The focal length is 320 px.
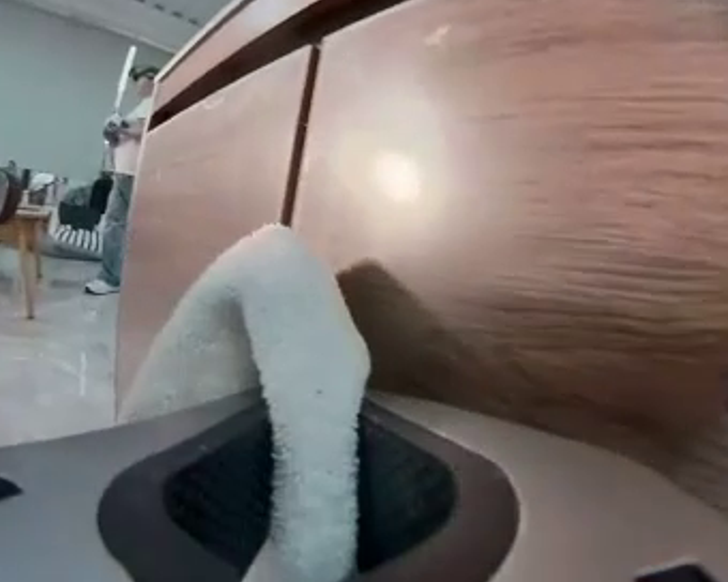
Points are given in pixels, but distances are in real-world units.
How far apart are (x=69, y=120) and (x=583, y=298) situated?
15.377 ft

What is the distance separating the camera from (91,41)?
7.417 ft

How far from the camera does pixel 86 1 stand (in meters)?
1.874

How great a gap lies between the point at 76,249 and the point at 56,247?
182mm

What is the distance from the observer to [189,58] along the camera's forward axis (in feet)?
0.913

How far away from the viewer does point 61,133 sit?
250.9 centimetres

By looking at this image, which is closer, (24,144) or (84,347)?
(84,347)

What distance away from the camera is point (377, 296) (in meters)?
0.151

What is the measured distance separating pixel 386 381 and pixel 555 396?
70mm

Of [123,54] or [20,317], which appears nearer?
[20,317]

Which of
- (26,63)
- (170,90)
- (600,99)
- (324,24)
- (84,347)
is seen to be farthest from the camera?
(26,63)

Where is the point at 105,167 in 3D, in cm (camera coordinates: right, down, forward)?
(-315.4, -140.0, 300.1)

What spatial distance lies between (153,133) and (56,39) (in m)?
4.420

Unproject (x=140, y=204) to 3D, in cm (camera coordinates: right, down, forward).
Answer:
(-31.3, -11.2, 37.6)

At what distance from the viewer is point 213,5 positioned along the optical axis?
2.526 metres

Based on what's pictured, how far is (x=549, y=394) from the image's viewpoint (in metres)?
0.110

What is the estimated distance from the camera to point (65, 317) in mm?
1181

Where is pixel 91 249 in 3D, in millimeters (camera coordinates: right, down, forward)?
(-2487, -279, 2337)

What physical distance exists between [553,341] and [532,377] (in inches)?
0.59

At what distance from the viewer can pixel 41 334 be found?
96.3 cm

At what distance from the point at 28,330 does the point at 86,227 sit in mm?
2462

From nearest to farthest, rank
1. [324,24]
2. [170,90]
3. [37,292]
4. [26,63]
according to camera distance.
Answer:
[324,24] < [170,90] < [37,292] < [26,63]

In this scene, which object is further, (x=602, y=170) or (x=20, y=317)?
(x=20, y=317)
